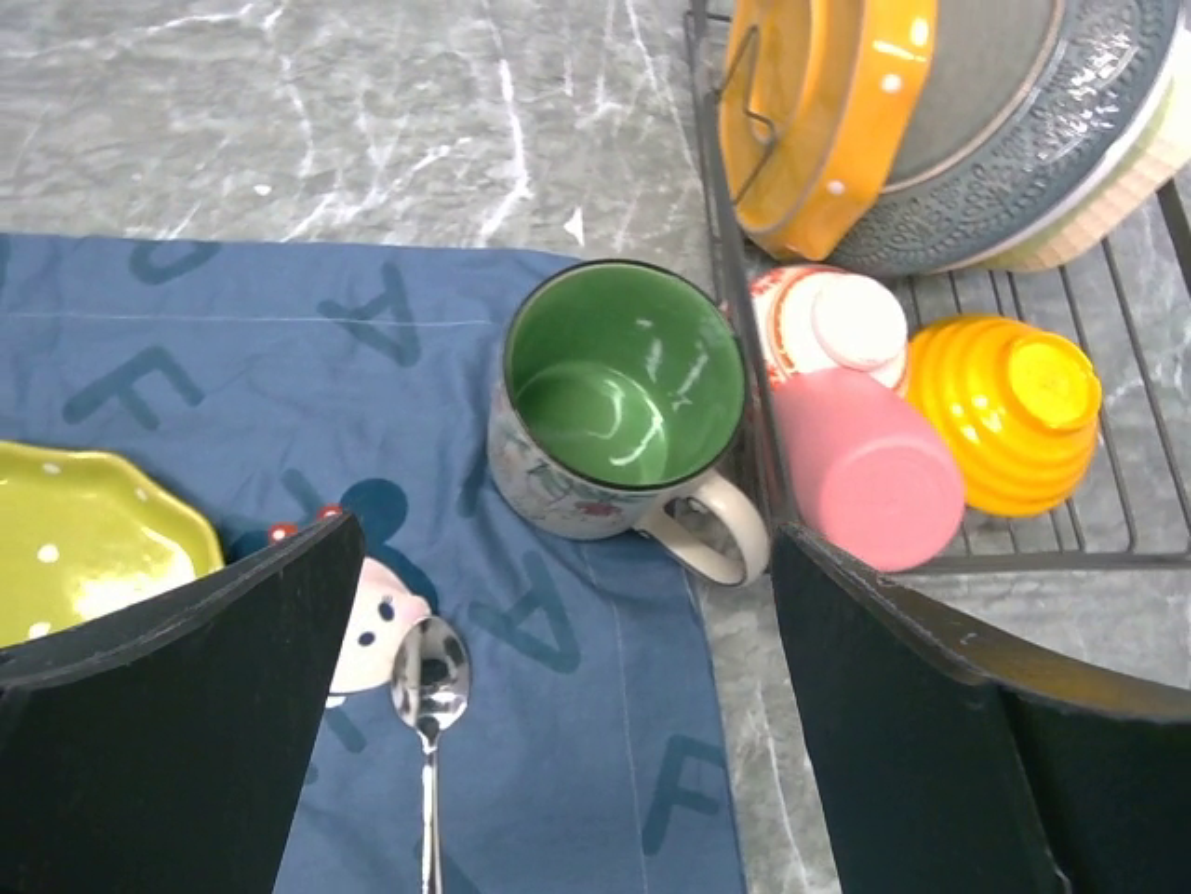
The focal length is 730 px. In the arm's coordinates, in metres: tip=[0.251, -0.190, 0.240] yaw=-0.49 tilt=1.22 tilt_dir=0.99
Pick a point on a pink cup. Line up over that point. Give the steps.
Pink cup: at (875, 475)
Going straight down, the gripper lands at: (471, 630)
Offset right in the image: about 0.128 m
Offset up in the image: about 0.045 m
Image right, in the arm's axes = (cos(yaw), sin(yaw)) = (cos(-0.49), sin(-0.49)) = (0.882, -0.471)
Image up, in the arm's axes = (-sin(yaw), cos(yaw)) = (0.471, 0.882)
Move = offset right * image right + offset up * image up = 0.128 * (0.882, -0.471) + 0.045 * (0.471, 0.882) = (0.134, -0.021) m
New position = tip + move = (0.251, -0.190) + (0.134, -0.021) = (0.385, -0.211) m
Length of the move = sqrt(0.134^2 + (-0.021)^2) = 0.136 m
Lined up to begin with (within 0.02 m)? 0.136 >= 0.02, so no
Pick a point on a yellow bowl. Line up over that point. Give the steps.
Yellow bowl: at (1007, 390)
Going straight down, the gripper lands at: (471, 630)
Offset right in the image: about 0.266 m
Offset up in the image: about 0.125 m
Image right, in the arm's axes = (cos(yaw), sin(yaw)) = (cos(-0.49), sin(-0.49)) = (0.882, -0.471)
Image up, in the arm's axes = (-sin(yaw), cos(yaw)) = (0.471, 0.882)
Move = offset right * image right + offset up * image up = 0.266 * (0.882, -0.471) + 0.125 * (0.471, 0.882) = (0.293, -0.015) m
New position = tip + move = (0.251, -0.190) + (0.293, -0.015) = (0.544, -0.205) m
Length of the move = sqrt(0.293^2 + (-0.015)^2) = 0.293 m
Lined up to begin with (within 0.02 m)? 0.293 >= 0.02, so no
